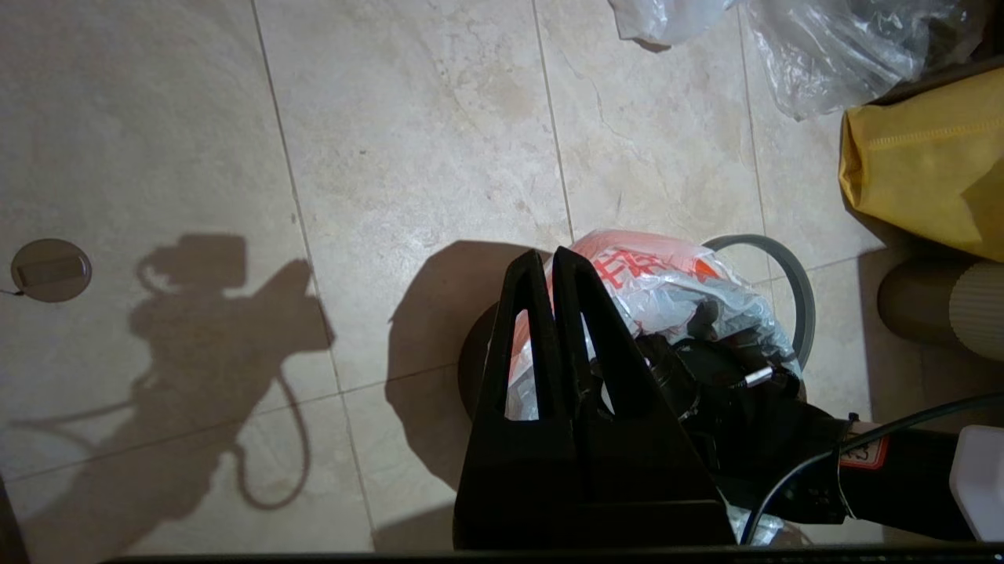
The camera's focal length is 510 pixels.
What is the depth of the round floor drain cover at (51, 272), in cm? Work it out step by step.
True span ~ 5.9 cm
Edge pixels: (51, 239), (51, 301)
Span in pixels = 301 - 239 = 62 px
Distance = focal length * true span / span in pixels = 510 * 5.9 / 62 = 48.5 cm
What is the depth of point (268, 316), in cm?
53.7
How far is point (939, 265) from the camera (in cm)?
75.1
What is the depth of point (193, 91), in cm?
50.8
